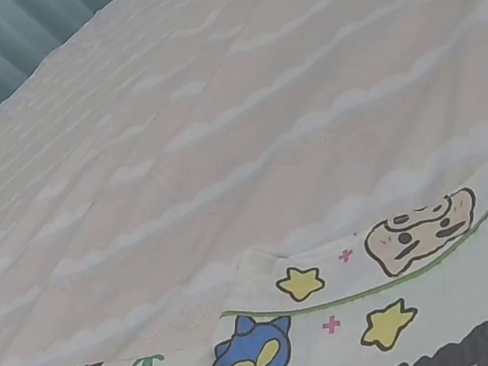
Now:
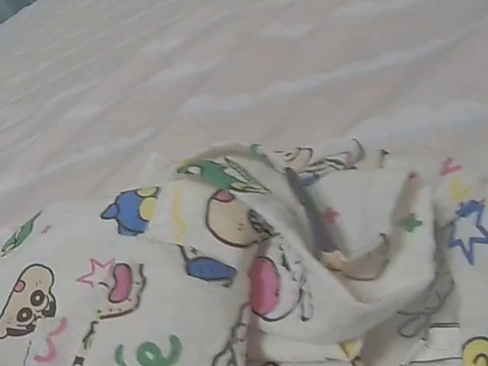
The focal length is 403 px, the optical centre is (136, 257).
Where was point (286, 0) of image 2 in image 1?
[138, 130]
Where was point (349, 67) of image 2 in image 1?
[167, 212]
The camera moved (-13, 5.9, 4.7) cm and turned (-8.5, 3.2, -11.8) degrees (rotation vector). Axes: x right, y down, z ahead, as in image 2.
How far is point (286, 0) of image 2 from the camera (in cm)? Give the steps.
Same point in image 1: (138, 130)
Lens distortion: too large to triangulate
Estimated depth: about 33.1 cm
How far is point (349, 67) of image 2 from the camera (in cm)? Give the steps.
Same point in image 1: (167, 212)
Lens distortion: too large to triangulate
Estimated depth: about 24.5 cm
